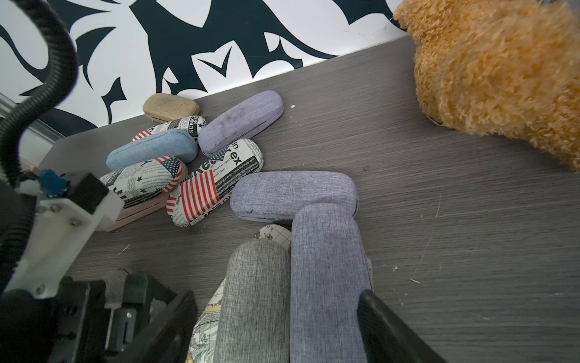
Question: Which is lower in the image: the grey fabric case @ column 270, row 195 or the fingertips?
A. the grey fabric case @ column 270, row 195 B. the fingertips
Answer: B

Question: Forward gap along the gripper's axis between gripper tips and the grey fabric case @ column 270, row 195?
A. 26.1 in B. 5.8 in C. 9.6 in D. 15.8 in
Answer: B

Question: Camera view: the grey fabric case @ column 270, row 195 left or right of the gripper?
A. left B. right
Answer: A

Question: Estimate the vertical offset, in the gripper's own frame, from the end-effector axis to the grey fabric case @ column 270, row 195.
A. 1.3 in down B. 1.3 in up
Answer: A

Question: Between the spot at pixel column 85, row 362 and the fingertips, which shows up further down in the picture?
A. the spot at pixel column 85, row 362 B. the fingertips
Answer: A

